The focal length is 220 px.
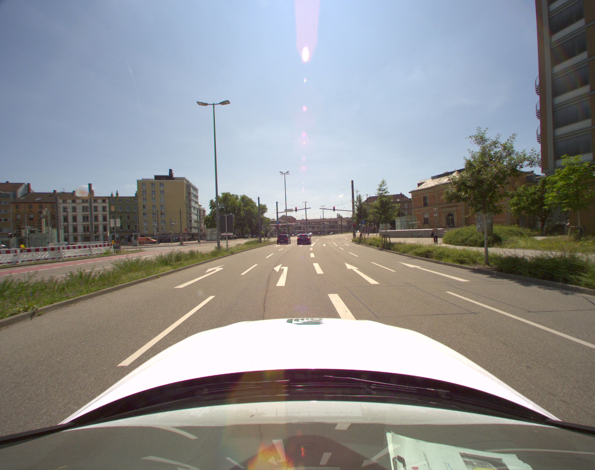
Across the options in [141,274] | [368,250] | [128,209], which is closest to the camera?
[141,274]

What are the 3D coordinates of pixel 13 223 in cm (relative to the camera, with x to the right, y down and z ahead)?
(-9394, -337, 7262)

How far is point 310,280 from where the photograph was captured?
24.2 feet

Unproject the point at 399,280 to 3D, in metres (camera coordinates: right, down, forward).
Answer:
(3.17, 1.49, 7.22)

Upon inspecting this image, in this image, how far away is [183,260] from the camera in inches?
529

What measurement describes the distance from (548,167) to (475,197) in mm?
29156

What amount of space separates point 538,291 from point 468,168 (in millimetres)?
5132

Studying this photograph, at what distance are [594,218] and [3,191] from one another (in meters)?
134

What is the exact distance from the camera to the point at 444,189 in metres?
10.1

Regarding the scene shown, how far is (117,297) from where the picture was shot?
5699 millimetres

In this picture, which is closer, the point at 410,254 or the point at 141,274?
the point at 141,274

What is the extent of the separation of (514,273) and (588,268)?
1.85 metres

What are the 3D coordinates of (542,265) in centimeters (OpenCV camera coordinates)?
(722, 94, 667)

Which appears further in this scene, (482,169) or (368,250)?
(368,250)

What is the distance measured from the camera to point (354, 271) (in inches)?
355

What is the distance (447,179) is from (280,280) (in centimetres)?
813

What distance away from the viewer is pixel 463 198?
31.1 feet

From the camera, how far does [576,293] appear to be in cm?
529

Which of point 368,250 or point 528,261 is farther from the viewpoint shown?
point 368,250

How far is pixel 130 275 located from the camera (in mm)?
7810

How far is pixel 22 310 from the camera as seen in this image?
425 cm

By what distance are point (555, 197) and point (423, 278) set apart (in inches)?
548

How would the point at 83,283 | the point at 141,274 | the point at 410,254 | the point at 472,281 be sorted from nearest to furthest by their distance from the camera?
1. the point at 83,283
2. the point at 472,281
3. the point at 141,274
4. the point at 410,254
